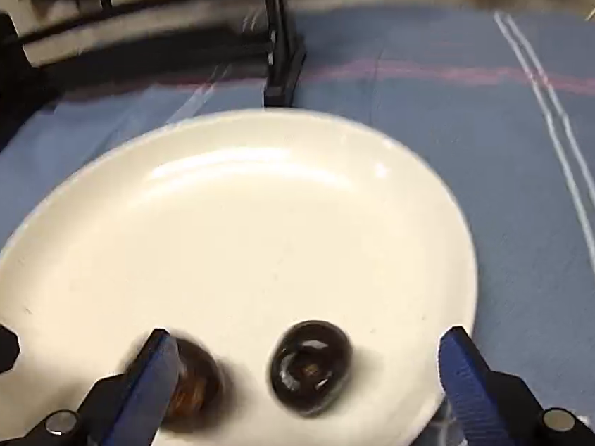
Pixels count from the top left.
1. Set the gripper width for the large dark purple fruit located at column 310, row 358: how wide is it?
2.8 cm
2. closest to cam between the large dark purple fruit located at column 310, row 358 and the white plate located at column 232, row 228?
The large dark purple fruit
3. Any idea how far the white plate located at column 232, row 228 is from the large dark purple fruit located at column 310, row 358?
11.3 cm
